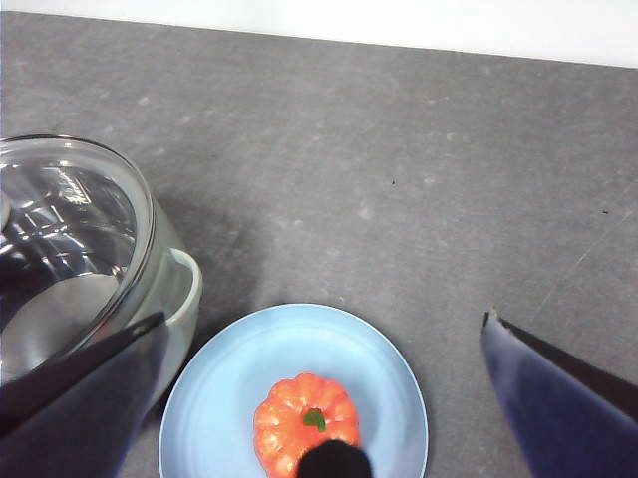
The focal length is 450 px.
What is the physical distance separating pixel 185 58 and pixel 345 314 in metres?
0.501

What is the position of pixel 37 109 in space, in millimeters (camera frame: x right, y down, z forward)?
(-393, -175, 612)

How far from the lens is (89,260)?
1.379 feet

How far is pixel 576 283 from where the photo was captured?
16.65 inches

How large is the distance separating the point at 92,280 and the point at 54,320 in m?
0.047

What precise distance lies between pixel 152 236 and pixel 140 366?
211 millimetres

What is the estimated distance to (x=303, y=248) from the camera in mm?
460

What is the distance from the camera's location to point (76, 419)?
86 mm

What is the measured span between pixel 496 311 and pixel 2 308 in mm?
440

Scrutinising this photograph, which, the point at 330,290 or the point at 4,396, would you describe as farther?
the point at 330,290

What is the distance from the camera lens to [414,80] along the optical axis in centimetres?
62.6

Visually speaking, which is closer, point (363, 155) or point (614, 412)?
point (614, 412)

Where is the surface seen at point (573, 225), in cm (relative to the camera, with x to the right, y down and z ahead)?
(25.3, -1.3, 46.4)

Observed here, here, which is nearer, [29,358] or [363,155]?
[29,358]

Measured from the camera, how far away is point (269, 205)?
0.497 m

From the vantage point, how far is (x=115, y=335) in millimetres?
108

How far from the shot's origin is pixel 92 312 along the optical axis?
0.412 meters
